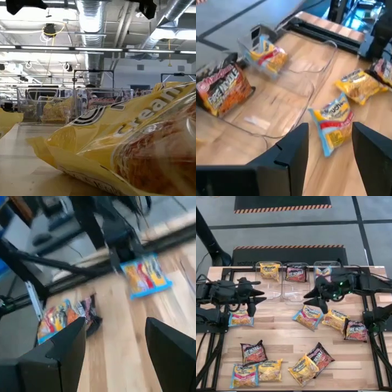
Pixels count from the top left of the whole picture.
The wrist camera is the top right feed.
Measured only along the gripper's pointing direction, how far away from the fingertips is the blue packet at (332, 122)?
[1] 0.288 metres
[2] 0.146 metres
1
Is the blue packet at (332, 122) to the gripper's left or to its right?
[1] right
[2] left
1
